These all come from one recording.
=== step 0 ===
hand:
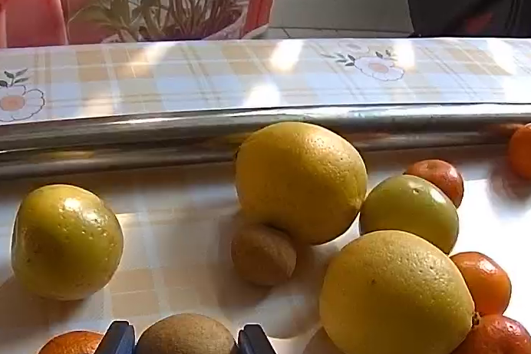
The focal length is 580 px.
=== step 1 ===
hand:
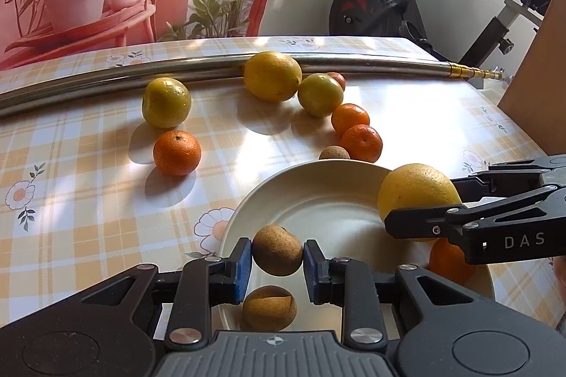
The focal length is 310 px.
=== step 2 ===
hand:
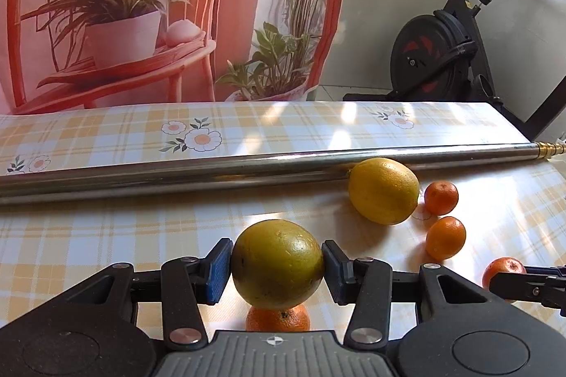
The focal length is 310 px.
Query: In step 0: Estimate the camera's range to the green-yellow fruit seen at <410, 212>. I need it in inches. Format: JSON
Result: {"result_in": 9.5}
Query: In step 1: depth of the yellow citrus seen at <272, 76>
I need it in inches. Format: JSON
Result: {"result_in": 11.7}
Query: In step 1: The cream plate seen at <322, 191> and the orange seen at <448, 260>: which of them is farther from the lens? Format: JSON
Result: {"result": "cream plate"}
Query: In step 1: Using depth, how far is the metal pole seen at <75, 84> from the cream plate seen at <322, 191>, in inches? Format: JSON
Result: {"result_in": 10.7}
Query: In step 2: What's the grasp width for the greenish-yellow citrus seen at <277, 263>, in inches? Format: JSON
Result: {"result_in": 1.6}
